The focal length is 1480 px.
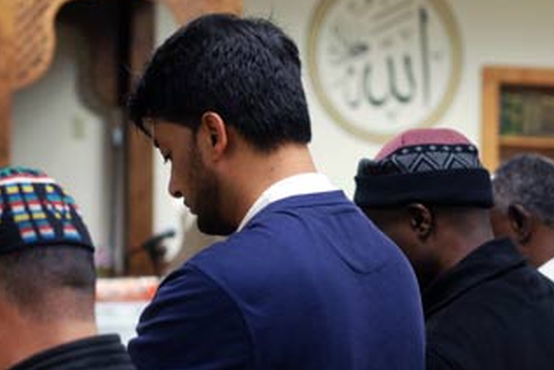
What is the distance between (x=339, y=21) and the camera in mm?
6994

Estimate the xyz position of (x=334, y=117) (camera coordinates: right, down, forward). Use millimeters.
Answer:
(271, -316, 6970)

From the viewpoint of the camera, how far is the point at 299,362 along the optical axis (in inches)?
66.3

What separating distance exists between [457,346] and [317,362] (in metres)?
0.54

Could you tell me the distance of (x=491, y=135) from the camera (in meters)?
7.40

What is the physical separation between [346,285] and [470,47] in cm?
571

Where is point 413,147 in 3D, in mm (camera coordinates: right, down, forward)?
(214, -59, 2327)

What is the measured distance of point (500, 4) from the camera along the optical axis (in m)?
7.43

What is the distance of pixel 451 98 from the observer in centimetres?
728

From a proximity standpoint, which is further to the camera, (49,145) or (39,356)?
(49,145)

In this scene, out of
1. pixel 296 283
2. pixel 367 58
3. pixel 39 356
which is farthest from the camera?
pixel 367 58

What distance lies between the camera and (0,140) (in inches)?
197

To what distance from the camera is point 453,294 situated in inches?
89.8

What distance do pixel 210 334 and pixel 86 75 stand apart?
184 inches

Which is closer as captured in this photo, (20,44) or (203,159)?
(203,159)

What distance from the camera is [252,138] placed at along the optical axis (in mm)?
1803

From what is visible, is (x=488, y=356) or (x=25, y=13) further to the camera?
(x=25, y=13)

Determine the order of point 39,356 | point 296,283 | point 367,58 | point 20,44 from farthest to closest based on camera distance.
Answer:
point 367,58, point 20,44, point 296,283, point 39,356

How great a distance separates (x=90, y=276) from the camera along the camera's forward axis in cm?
142

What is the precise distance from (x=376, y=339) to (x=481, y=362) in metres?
0.45

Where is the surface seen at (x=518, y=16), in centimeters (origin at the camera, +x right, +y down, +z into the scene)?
(122, -85, 747)

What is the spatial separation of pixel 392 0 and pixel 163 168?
4.86 feet

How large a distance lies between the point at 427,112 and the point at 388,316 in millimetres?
5486
